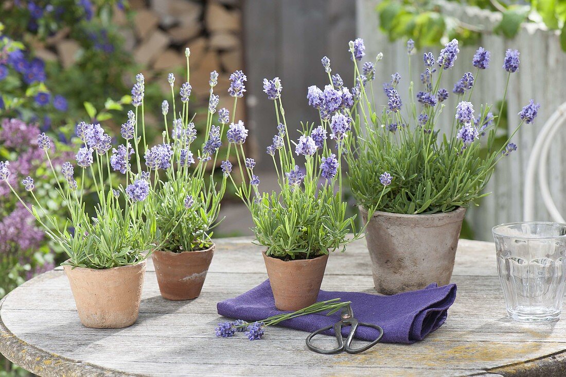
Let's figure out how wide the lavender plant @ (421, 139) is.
27 centimeters
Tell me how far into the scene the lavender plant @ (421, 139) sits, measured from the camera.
138 centimeters
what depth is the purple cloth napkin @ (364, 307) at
132 centimeters
